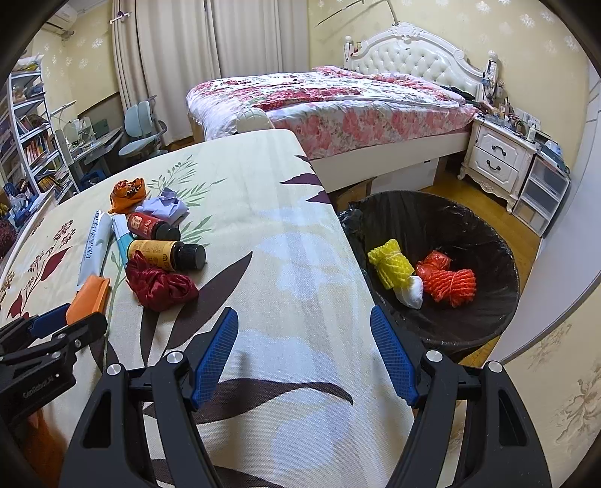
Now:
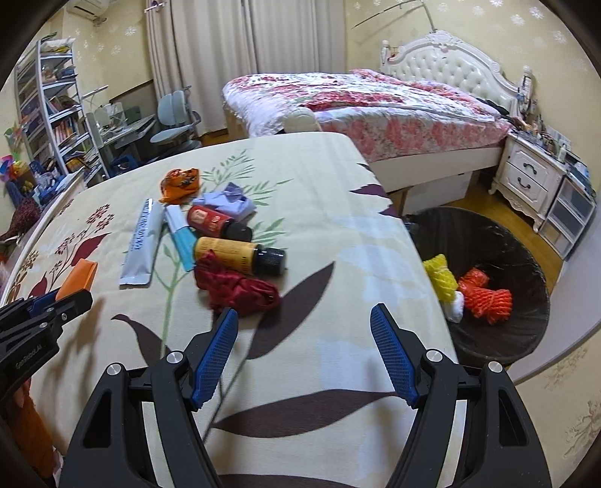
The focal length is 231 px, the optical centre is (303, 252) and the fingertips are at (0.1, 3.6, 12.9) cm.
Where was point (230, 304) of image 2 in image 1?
[150, 298]
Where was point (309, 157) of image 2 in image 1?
[248, 156]
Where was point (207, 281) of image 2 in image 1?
[134, 280]
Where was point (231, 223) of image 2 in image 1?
[160, 225]
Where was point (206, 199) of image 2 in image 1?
[144, 206]
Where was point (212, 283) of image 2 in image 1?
[137, 281]
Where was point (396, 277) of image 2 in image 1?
[317, 262]
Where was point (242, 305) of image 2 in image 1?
[162, 299]
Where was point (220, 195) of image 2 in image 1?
[156, 200]
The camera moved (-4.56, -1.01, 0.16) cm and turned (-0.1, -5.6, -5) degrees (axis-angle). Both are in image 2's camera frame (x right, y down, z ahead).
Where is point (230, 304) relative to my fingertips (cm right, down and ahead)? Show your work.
In image 1: (150, 298)
Lens distortion: too large to triangulate
Depth ≈ 13.5 cm
Right of the camera ≈ -4.5 cm
Down from the camera ≈ 3.2 cm
From the fingertips = (right, down, depth) - fingertips = (-4.5, 3.2, 13.5) - (0.1, 3.6, 12.9) = (-4.6, -0.4, 0.6) cm
Between the fingers? maybe
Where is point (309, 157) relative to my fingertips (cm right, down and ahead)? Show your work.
In image 1: (248, 156)
Lens distortion: too large to triangulate
Depth ≈ 31.0 cm
Right of the camera ≈ 0.8 cm
Down from the camera ≈ -13.6 cm
From the fingertips = (right, down, depth) - fingertips = (0.8, -13.6, 31.0) - (0.1, 3.6, 12.9) = (0.7, -17.2, 18.1) cm
Between the fingers? no
